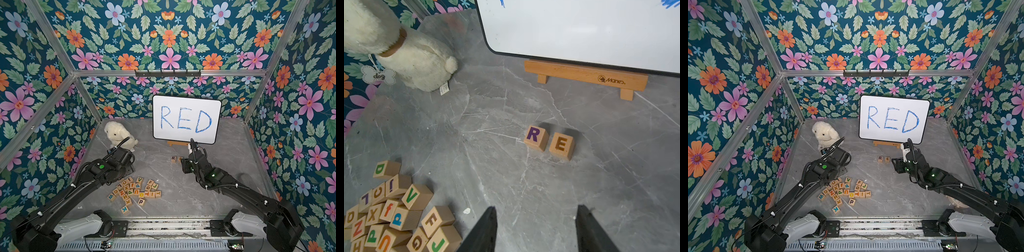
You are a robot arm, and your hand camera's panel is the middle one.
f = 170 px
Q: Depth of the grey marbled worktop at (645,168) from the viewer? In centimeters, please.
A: Maybe 20.7 centimeters.
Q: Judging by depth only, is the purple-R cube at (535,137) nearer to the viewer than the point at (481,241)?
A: Nope.
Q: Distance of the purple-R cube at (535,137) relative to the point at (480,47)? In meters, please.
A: Somewhere around 0.317 meters.
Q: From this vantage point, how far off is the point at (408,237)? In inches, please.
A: Roughly 12.3 inches.
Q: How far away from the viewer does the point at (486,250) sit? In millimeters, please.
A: Roughly 81 millimeters.
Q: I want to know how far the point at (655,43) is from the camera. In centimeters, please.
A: Around 18.2 centimeters.
